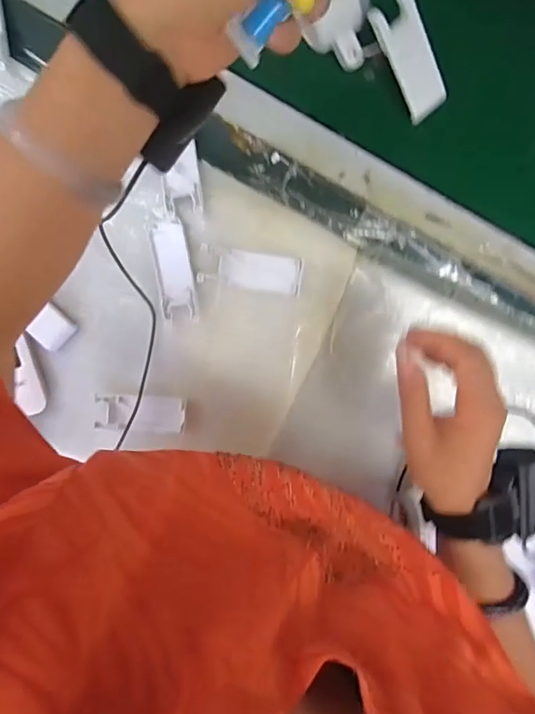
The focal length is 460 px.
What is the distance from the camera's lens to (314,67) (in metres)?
0.463

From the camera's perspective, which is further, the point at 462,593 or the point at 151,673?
the point at 462,593

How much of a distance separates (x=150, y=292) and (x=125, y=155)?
0.219 meters

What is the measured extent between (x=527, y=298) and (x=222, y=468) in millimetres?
393

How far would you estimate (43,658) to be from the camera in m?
0.150

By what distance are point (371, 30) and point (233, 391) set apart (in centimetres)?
37.4

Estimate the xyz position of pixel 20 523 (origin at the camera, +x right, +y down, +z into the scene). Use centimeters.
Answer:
(-8.9, 6.0, 16.7)

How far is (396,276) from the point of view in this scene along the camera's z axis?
488 millimetres

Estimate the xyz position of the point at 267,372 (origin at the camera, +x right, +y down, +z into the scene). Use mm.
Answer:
(0, 17, 498)

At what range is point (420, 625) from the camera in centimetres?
25.6

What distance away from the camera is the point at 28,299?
0.971 feet

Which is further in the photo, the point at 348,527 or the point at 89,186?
the point at 348,527

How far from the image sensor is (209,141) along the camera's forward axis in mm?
472

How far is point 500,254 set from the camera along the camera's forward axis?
1.609 ft

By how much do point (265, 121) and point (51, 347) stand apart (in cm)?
33.1

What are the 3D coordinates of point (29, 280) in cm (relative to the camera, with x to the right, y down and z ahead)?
(-14.7, -4.7, 28.8)

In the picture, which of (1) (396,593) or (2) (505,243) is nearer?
(1) (396,593)

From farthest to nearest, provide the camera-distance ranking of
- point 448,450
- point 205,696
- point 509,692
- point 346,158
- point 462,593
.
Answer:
point 346,158
point 448,450
point 462,593
point 509,692
point 205,696

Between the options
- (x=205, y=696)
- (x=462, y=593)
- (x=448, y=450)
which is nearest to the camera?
(x=205, y=696)

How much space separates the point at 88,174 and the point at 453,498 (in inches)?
12.26

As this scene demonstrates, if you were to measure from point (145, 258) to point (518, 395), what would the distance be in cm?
42.7

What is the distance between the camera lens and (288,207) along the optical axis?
0.485m

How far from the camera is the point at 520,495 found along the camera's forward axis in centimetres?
34.6
